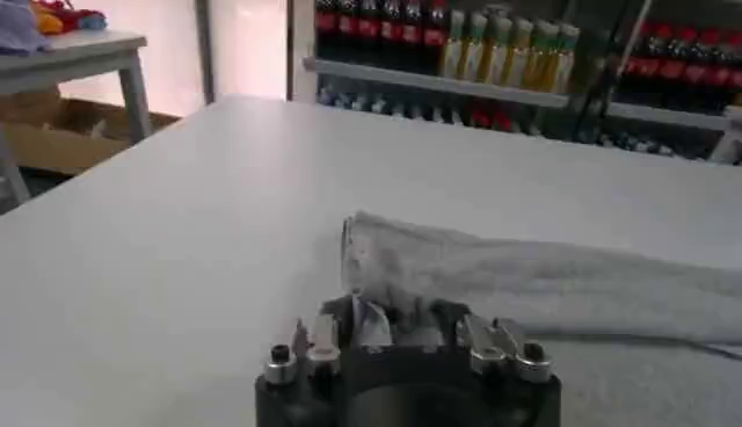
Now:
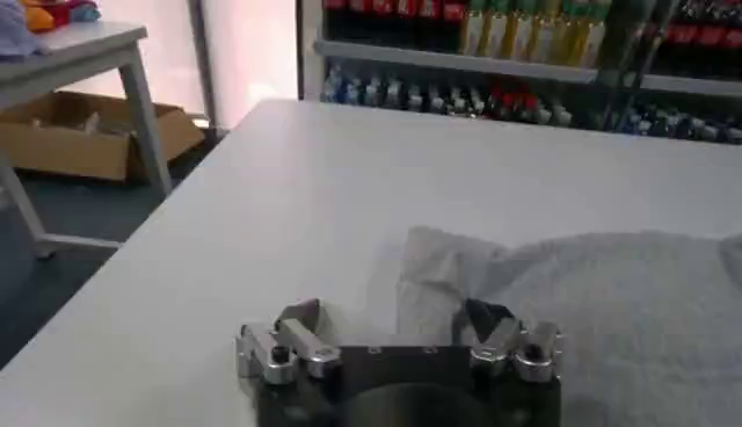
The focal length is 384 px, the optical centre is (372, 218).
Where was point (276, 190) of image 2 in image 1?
[214, 157]
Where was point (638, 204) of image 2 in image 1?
[533, 188]
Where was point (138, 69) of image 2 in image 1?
[136, 73]
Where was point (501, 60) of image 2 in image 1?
[478, 84]
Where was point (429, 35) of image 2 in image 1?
[411, 58]
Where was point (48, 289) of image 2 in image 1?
hidden
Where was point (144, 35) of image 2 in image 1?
[144, 44]
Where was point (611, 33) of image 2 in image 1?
[579, 63]
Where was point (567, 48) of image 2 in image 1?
[539, 75]
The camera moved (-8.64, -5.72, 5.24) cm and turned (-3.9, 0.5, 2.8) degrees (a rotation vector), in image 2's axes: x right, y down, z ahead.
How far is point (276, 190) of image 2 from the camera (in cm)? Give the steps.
Same point in image 1: (214, 157)
Lens distortion: small
With the camera's turn undone = (214, 157) rotated by (3.9, -0.5, -2.8) degrees = (205, 138)
Shift in x = 205 - 276 = -71 px
Pixels from centre = 205 - 372 = -167 px
Depth = (focal length × move right - pixels from centre × move ahead) / shift = (384 × (-8.64) - (-167) × 5.24) / (-71) = (-3317.76 - (-875.08)) / (-71) = -2442.68 / (-71) = 34.4 cm
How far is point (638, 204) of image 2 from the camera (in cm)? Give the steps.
Same point in image 1: (533, 188)
Lens distortion: small
With the camera's turn undone = (533, 188) rotated by (3.9, -0.5, -2.8) degrees = (528, 154)
Shift in x = 528 - 638 = -110 px
Pixels from centre = 528 - 372 = 156 px
Depth = (focal length × move right - pixels from centre × move ahead) / shift = (384 × (-8.64) - 156 × 5.24) / (-110) = (-3317.76 - 817.44) / (-110) = -4135.2 / (-110) = 37.6 cm
